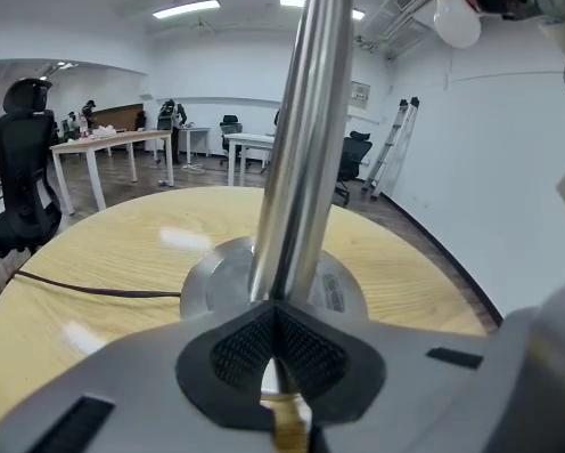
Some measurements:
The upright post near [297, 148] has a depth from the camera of 0.3 ft.
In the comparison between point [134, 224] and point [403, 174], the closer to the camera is point [134, 224].
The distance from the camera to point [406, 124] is 7.6 ft.
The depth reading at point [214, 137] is 11.8 ft.
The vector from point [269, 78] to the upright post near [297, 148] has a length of 13.7 ft.
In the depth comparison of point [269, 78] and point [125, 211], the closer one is point [125, 211].
